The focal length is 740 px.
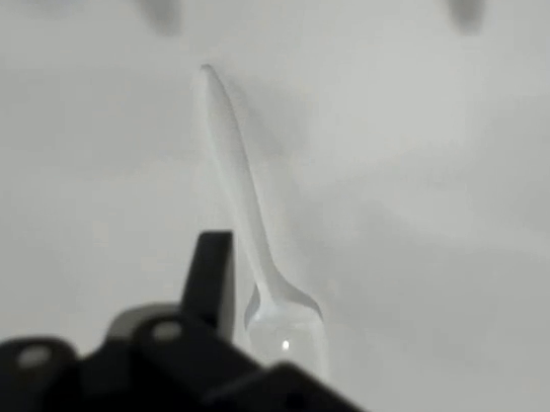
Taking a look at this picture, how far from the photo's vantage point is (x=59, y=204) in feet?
0.88

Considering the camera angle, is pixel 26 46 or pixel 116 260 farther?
pixel 116 260

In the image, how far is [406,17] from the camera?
9.38 inches

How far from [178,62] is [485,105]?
106mm

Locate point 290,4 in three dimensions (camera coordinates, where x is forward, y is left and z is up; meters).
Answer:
(0.236, -0.005, 0.065)

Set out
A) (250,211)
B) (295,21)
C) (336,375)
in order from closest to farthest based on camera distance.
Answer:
(295,21)
(250,211)
(336,375)

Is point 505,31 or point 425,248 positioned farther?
point 425,248

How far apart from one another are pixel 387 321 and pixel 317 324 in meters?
0.03

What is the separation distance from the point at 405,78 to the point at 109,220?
0.12 metres

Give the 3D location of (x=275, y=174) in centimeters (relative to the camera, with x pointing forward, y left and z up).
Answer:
(26.5, 0.0, 1.1)

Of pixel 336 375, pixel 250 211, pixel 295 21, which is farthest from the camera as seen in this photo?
pixel 336 375

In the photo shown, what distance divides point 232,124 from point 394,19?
65mm

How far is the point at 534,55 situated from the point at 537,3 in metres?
0.02

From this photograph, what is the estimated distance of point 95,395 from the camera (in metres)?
0.11

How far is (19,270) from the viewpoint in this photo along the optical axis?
28.2cm

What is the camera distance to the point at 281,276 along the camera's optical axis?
0.935 feet

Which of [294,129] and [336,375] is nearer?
[294,129]

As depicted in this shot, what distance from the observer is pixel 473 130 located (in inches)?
10.14

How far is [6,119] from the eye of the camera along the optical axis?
9.98 inches

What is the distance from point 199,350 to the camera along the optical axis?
112 mm

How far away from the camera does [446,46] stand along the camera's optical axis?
243 millimetres

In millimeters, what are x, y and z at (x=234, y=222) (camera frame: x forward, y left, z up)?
(274, 15, -6)
